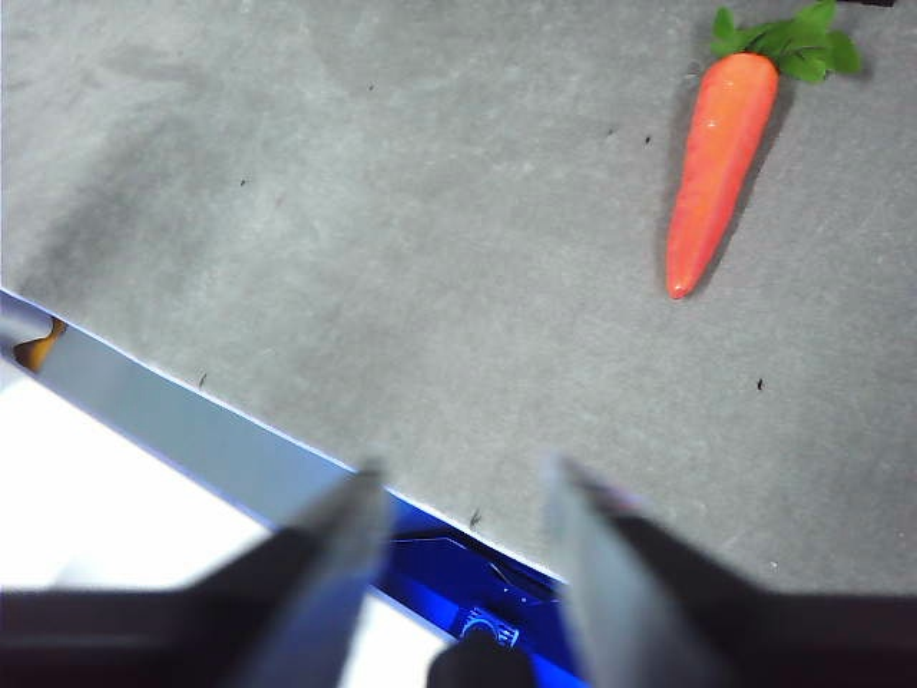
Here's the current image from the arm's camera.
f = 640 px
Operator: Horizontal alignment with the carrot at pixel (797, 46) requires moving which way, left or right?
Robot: Right.
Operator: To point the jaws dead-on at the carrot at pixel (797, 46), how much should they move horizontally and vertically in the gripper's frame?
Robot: 18.2 cm right, then 9.5 cm up.
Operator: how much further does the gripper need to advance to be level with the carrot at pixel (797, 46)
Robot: 27.7 cm.
